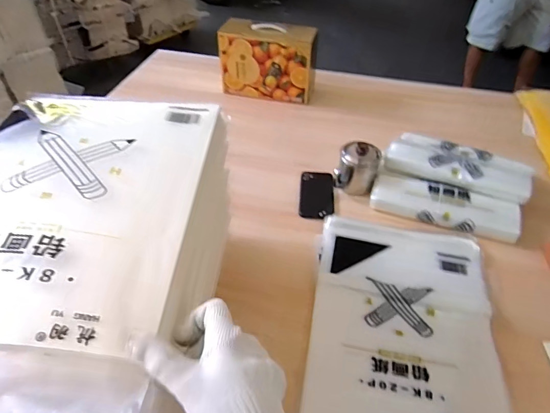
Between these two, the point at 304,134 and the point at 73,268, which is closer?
the point at 73,268

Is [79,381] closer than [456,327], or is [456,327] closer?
[79,381]

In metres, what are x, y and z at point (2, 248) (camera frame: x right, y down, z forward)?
(-0.243, 0.038, 0.359)

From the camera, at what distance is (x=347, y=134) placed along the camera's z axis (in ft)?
3.785

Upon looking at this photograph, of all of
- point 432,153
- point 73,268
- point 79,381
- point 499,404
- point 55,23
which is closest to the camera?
point 79,381

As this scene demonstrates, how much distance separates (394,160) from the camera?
0.873 m

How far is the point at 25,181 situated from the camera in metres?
0.417

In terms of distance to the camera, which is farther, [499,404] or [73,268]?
[499,404]

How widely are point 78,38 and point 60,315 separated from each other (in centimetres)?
254.7

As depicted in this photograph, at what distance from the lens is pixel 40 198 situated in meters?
0.401

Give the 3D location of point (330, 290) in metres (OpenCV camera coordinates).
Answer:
(0.099, 0.148, 0.711)

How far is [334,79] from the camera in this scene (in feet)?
4.186

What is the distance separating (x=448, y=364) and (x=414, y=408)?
3.69 inches

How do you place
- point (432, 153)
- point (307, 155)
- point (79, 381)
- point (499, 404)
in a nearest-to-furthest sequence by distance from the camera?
1. point (79, 381)
2. point (499, 404)
3. point (432, 153)
4. point (307, 155)

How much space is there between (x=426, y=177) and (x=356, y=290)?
31.2 centimetres

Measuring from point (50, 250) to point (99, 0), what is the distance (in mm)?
2473

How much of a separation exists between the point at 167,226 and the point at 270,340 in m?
0.345

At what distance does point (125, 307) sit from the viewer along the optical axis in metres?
0.341

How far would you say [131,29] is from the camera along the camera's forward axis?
258.5 cm

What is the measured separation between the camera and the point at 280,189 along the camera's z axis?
36.81 inches

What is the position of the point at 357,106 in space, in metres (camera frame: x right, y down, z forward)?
(0.250, -0.304, 1.219)

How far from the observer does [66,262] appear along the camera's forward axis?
355 millimetres

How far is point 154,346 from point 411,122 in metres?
1.025
